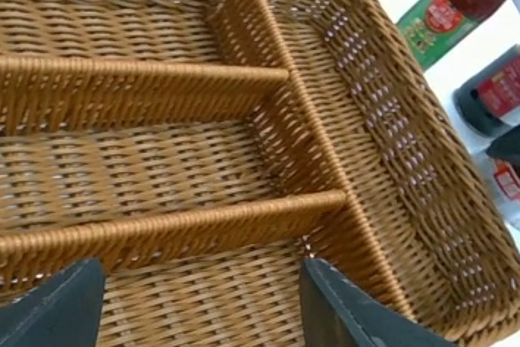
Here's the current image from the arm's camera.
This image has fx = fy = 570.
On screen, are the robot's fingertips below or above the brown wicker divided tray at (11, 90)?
below

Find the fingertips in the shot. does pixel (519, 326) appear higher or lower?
lower

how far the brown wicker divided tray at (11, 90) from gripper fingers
15.9 cm

